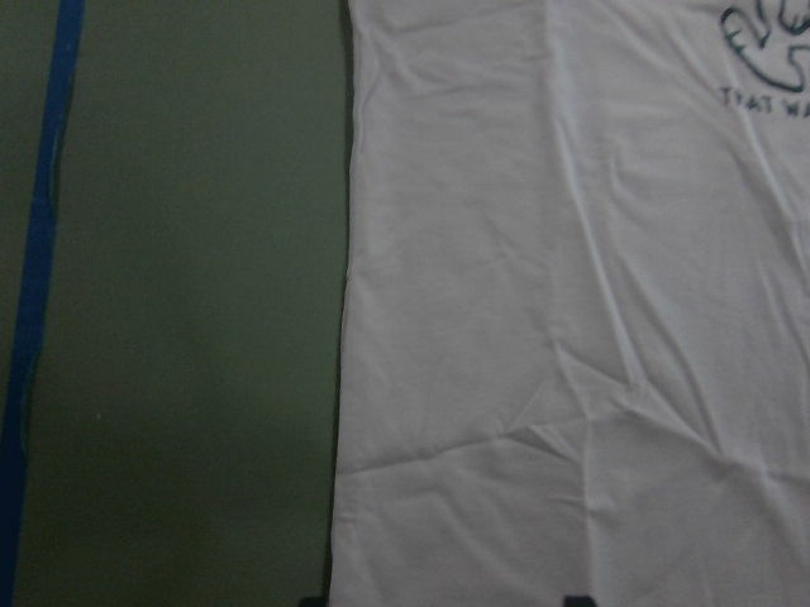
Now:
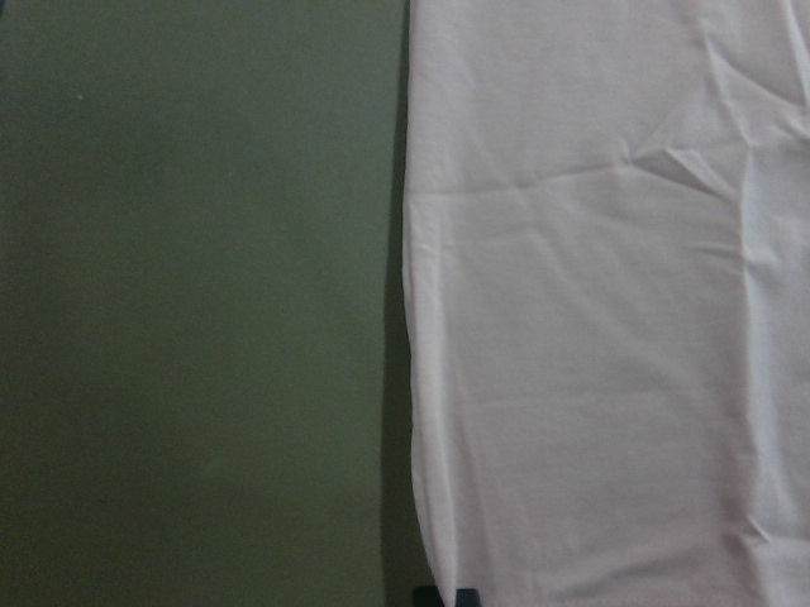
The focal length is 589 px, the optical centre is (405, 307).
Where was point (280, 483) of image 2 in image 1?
out of view
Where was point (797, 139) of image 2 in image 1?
[624, 412]
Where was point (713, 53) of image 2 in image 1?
[560, 351]
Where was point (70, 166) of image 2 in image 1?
[90, 468]
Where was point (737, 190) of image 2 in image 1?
[580, 455]
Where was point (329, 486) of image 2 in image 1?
out of view
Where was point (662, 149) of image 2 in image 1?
[526, 427]
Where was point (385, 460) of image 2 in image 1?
out of view
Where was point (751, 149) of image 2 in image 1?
[590, 422]
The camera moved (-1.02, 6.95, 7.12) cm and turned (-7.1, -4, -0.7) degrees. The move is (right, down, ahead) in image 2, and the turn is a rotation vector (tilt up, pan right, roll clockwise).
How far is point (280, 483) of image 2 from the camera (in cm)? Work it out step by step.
Match in image 1: out of view, so can't triangulate
Depth by eye ~ 16.0 cm
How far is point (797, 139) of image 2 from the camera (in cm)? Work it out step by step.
Match in image 1: (624, 412)
Lens distortion: small
With the camera's turn undone = (624, 412) rotated by (7.1, 4, 0.7) degrees = (668, 343)
Disparity in y = 343 - 139 = 204 px
Pixels from centre = 343 - 307 = 36 px
Depth = (focal length * move down - pixels from centre * move ahead) / disparity = (589 * 6.95 - 36 * 7.12) / 204 = (4093.55 - 256.32) / 204 = 3837.23 / 204 = 18.8 cm
